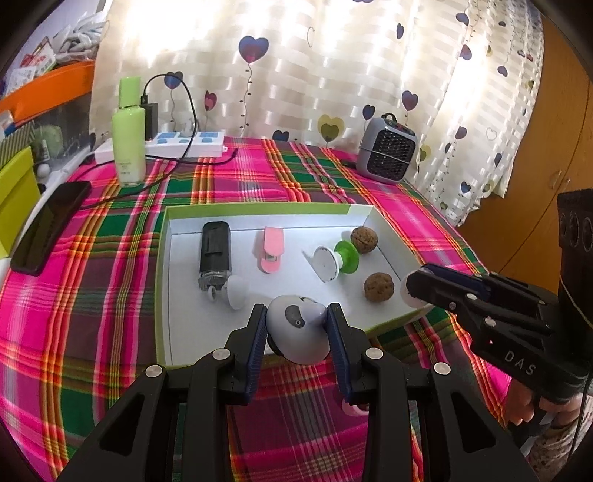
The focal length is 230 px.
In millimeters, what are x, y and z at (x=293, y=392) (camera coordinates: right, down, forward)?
(-2, 98, 138)

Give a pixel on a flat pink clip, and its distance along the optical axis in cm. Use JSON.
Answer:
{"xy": [271, 248], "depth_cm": 19.6}

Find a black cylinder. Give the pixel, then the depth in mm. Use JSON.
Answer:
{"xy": [215, 256], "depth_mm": 178}

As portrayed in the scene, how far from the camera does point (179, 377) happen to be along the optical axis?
65 mm

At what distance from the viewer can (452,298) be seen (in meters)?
0.11

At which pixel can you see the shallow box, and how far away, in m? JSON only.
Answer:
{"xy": [259, 211], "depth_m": 0.226}

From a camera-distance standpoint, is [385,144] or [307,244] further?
[385,144]

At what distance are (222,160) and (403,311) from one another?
348 millimetres

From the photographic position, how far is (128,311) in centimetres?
14.1

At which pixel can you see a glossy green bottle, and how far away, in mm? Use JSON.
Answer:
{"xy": [129, 145], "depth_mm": 209}

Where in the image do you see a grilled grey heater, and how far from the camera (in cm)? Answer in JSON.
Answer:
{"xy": [389, 150], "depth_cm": 39.3}

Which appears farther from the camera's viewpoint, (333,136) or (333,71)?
(333,136)

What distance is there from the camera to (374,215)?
27.6 centimetres

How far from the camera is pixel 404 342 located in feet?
0.61

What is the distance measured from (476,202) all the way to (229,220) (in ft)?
3.44

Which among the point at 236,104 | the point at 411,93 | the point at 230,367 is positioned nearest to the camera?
the point at 230,367

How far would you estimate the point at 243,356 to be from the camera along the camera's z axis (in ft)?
0.25

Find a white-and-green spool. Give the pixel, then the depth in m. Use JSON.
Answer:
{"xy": [335, 260], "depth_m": 0.194}

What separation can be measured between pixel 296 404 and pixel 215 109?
1.757 ft

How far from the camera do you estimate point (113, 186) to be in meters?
0.24

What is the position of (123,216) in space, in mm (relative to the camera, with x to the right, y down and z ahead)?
(-202, -41, 209)

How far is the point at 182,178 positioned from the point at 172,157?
0.257 ft

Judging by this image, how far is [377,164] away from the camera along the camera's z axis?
0.41 metres
